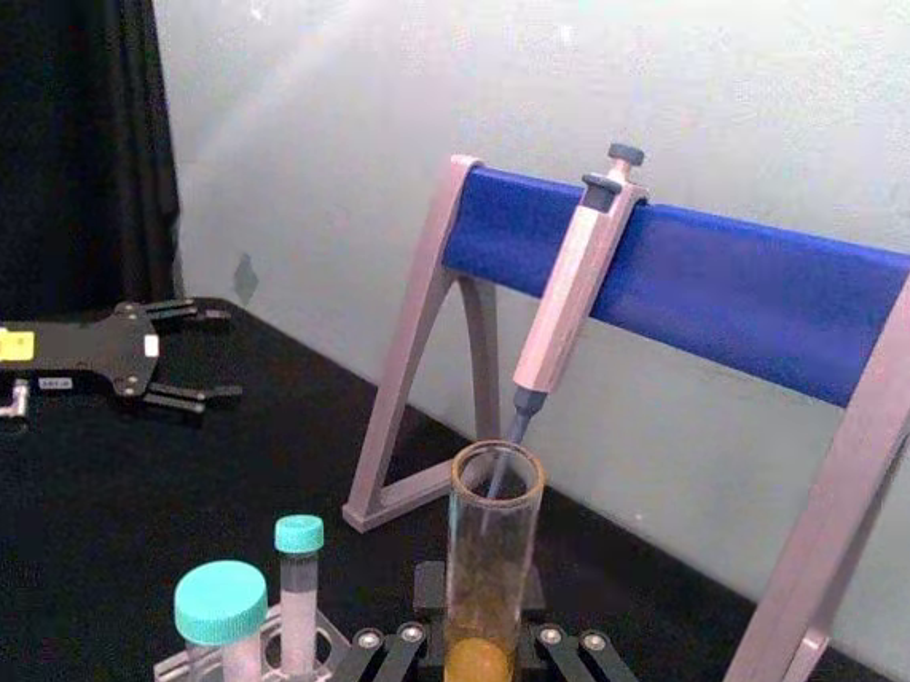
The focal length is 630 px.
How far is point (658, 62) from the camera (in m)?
0.415
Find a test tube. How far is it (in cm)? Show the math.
Location: (222, 596)
Opposite edges: (188, 662), (262, 662)
Apparent size = 262 - 188 = 74 px
Actual size ≈ 2.8 cm
Distance from the camera = focal length · actual size / apparent size = 630 · 2.8 / 74 = 23.8 cm
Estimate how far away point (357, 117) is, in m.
0.636
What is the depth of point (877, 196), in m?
0.349
